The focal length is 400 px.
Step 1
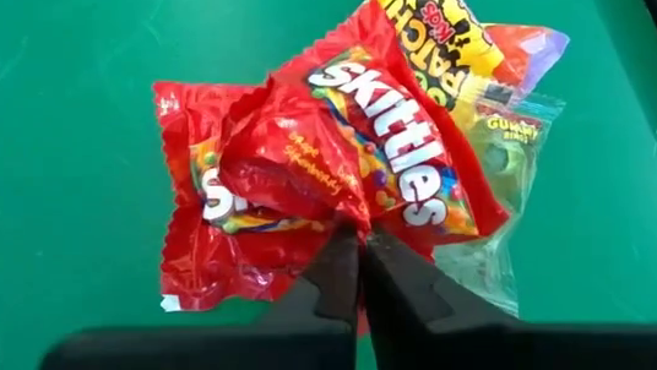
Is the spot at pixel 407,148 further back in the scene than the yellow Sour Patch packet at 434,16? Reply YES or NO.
NO

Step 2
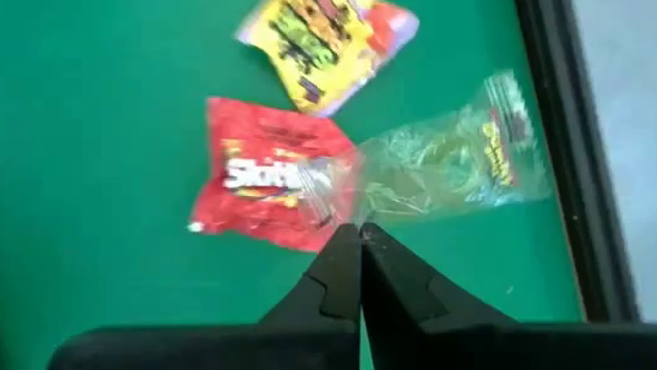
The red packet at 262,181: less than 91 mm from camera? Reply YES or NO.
NO

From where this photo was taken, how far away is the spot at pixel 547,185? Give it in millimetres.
236

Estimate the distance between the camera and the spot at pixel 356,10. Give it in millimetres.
188

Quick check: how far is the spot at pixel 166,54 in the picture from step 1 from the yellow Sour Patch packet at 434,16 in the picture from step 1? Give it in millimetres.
89

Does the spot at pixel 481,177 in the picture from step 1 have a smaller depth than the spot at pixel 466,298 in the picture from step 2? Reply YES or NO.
NO

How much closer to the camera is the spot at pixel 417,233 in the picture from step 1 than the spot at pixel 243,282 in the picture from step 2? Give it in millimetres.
104

